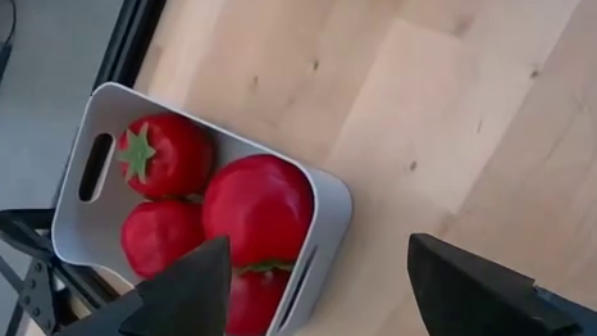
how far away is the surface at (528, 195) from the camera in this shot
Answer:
24.1 cm, roughly.
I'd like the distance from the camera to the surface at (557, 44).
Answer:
Roughly 24.1 cm.
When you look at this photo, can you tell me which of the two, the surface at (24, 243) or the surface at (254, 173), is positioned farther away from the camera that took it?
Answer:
It would be the surface at (24, 243).
